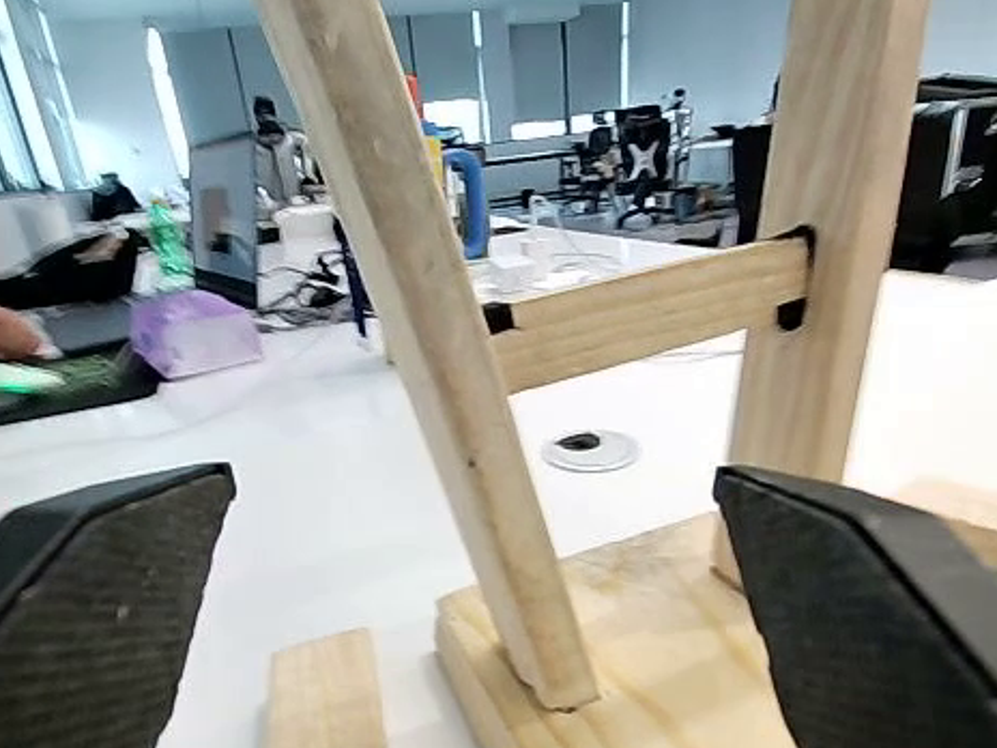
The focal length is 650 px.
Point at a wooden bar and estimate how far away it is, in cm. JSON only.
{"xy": [568, 334], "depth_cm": 17.4}
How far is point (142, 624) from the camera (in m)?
0.073
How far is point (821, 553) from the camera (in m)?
0.070
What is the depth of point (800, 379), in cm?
20.4
